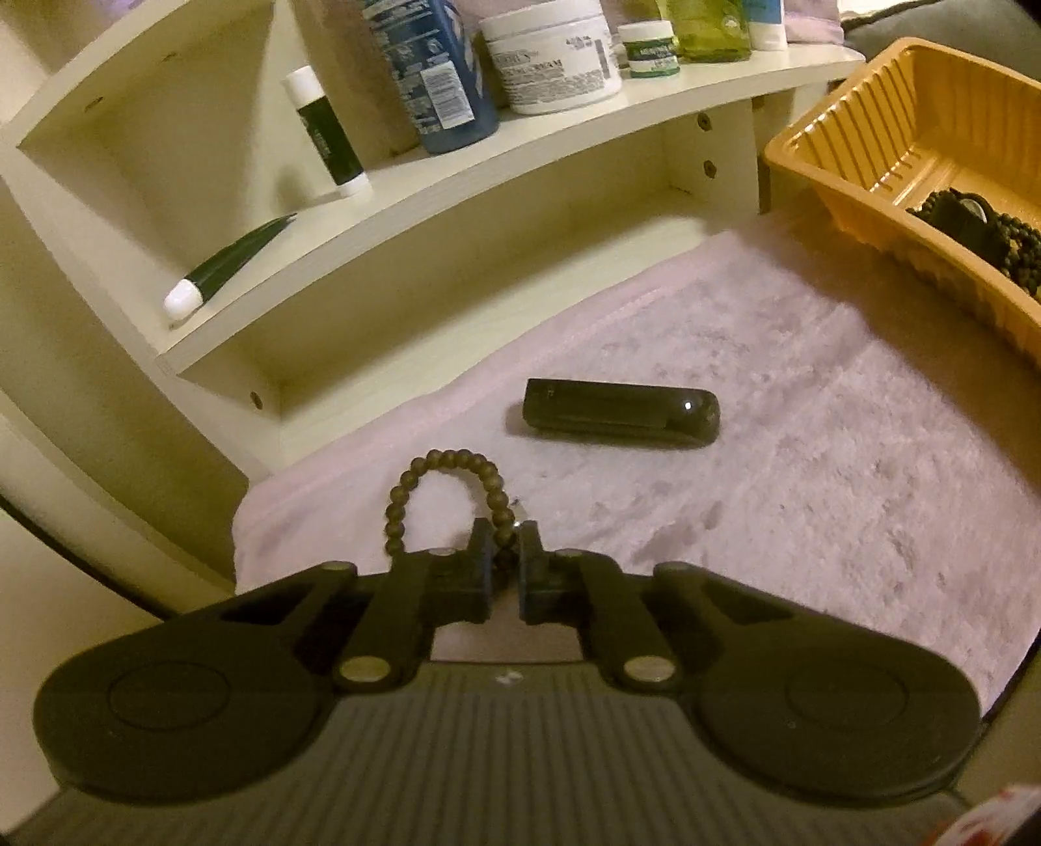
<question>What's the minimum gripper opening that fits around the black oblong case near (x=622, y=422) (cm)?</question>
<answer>About 2.3cm across.</answer>
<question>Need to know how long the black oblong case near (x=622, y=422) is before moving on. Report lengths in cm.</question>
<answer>Maybe 7.6cm.</answer>
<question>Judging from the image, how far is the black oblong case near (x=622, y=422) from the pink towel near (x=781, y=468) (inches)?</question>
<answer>About 2.4in apart.</answer>
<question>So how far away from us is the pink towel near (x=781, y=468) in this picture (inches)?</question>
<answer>About 5.9in.</answer>
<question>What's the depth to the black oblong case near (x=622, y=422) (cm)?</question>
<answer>Around 17.6cm.</answer>
